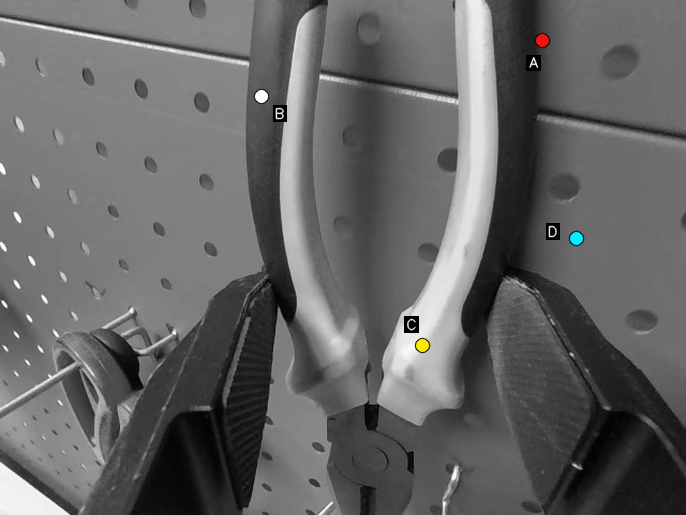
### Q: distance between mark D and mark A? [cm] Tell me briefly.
Around 4.0 cm.

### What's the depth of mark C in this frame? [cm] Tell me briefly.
About 8.5 cm.

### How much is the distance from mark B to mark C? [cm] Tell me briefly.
About 5.6 cm.

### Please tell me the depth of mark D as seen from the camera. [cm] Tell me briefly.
It's 8.9 cm away.

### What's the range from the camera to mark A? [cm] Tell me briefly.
Its depth is about 7.6 cm.

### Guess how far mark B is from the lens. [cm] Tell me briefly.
Roughly 7.4 cm from the viewpoint.

